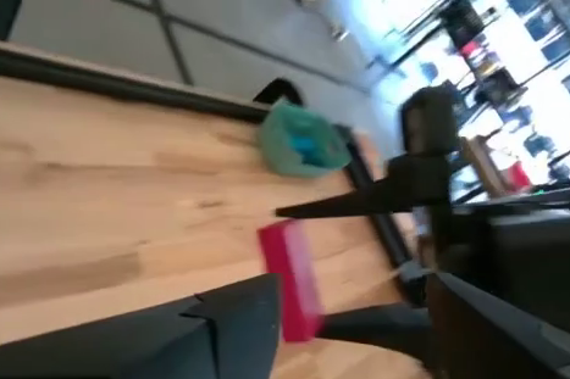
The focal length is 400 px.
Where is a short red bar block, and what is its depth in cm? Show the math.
Position in the image: (283, 238)
Opposite edges: (279, 223), (306, 340)
Span in the image = sqrt((306 - 279)^2 + (340 - 223)^2) = 120 px
Actual span ≈ 6.4 cm
Depth = focal length * actual span / span in the image = 400 * 6.4 / 120 = 21.3 cm
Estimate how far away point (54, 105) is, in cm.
40.2
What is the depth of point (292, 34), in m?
3.21
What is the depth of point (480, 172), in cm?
189.9
